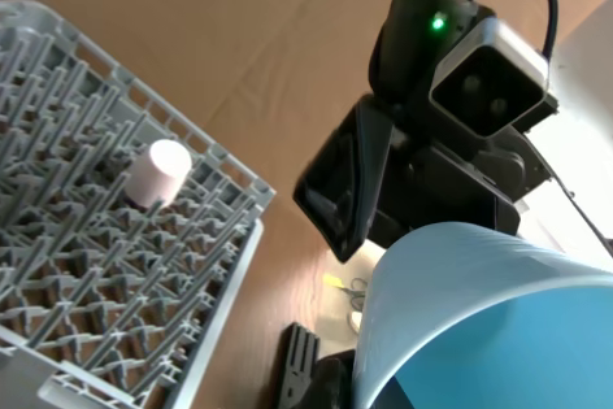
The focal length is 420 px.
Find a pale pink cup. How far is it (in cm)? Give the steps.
Location: (159, 173)
Opposite edges: (137, 208), (175, 141)
Size in pixels = √((175 − 137)² + (208 − 141)²) = 77 px
Physical size ≈ 10.7 cm
Depth = focal length × physical size / size in pixels = 420 × 10.7 / 77 = 58.4 cm
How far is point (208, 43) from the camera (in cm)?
83.4
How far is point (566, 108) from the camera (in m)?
3.300
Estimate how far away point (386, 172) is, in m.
0.227
